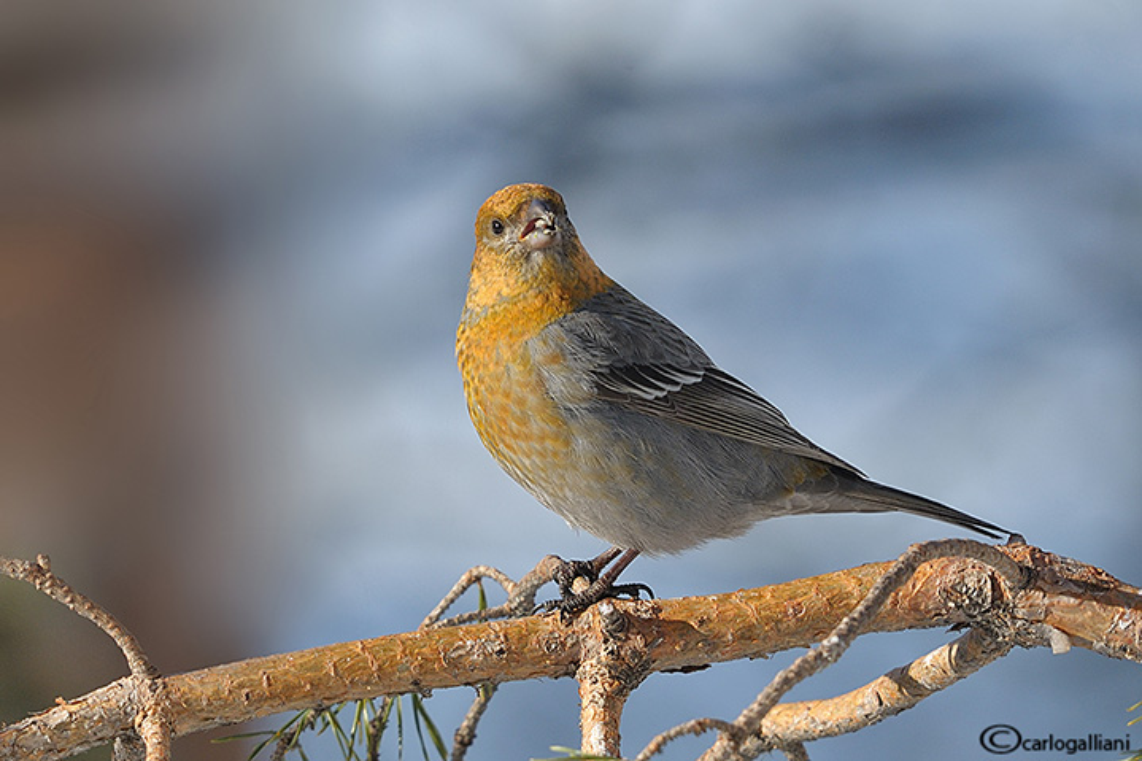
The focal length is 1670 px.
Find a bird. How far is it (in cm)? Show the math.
Location: (628, 407)
Edge pixels: (470, 288), (999, 536)
Span in pixels = sqrt((999 - 470)**2 + (536 - 288)**2) = 584 px
Real span ~ 18.3 cm
Distance from the camera = focal length * real span / span in pixels = 1670 * 18.3 / 584 = 52.3 cm
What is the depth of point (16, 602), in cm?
58.5
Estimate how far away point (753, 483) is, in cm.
53.7
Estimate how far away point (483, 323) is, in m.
0.530
